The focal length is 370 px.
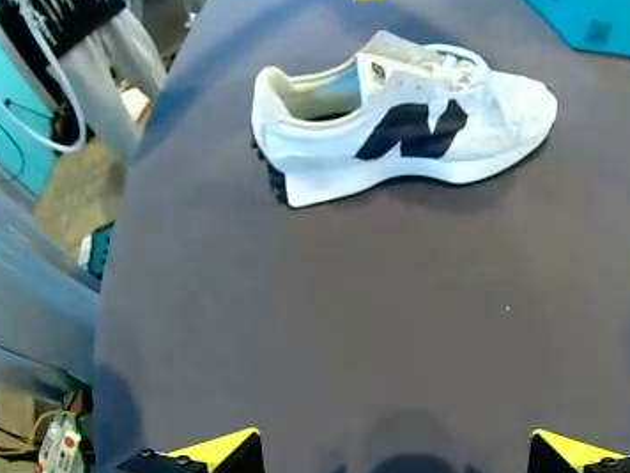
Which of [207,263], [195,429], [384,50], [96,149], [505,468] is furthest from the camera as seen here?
[96,149]

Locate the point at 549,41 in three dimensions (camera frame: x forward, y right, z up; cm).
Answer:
(43.2, 32.7, 31.9)

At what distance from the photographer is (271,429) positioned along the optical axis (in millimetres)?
257

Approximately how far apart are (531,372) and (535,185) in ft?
0.592

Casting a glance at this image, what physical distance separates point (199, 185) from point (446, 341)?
308mm

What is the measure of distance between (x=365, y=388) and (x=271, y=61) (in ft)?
1.529

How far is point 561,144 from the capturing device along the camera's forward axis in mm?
327

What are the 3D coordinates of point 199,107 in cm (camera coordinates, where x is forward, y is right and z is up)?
(49.4, -17.0, 18.6)

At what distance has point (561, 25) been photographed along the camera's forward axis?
423 mm

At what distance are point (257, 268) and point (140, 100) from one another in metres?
2.056

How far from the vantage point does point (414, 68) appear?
0.935 feet

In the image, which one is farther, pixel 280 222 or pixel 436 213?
pixel 280 222

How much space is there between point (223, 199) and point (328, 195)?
11.7 centimetres

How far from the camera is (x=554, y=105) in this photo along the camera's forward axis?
298mm

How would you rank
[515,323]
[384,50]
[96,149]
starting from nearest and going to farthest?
[515,323] → [384,50] → [96,149]

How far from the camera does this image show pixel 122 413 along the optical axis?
11.61 inches

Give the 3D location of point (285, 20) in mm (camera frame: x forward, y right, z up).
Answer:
(587, -71, 386)

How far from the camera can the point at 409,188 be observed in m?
0.336

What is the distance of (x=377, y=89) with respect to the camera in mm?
270

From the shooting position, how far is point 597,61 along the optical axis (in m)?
0.396

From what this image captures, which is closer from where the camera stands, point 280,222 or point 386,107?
point 386,107

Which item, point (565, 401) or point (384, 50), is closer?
point (565, 401)

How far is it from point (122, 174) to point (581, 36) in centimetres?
191.4
